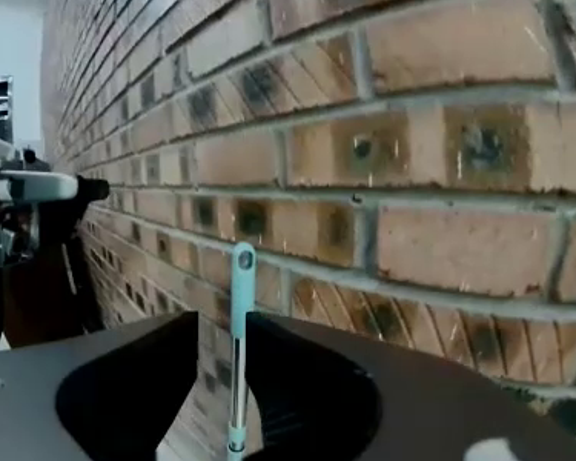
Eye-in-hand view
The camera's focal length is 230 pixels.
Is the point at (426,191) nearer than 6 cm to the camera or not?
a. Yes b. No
b. No
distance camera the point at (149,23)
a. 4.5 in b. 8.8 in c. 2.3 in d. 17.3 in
b. 8.8 in
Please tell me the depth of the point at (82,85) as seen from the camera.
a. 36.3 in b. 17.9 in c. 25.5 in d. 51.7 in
b. 17.9 in
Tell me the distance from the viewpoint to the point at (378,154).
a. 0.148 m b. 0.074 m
a. 0.148 m
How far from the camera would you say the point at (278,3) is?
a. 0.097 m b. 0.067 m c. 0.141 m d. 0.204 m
c. 0.141 m
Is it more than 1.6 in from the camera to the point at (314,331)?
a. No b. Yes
b. Yes
